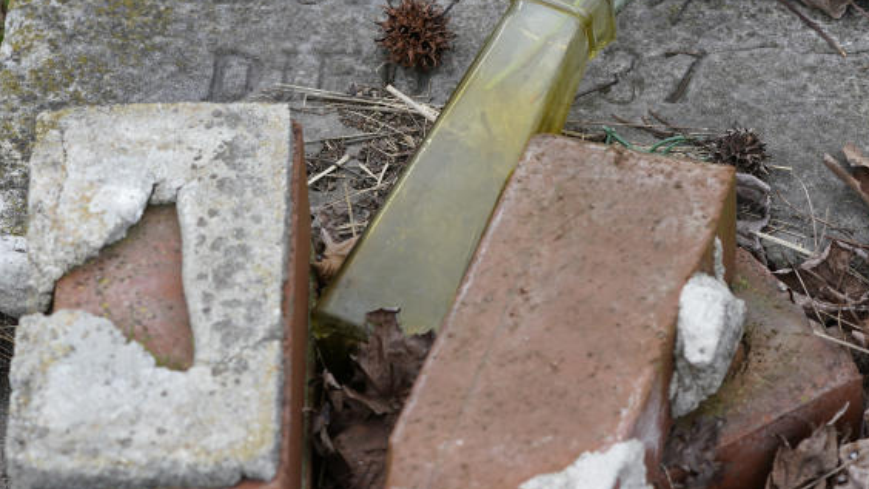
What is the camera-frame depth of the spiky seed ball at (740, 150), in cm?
273.0
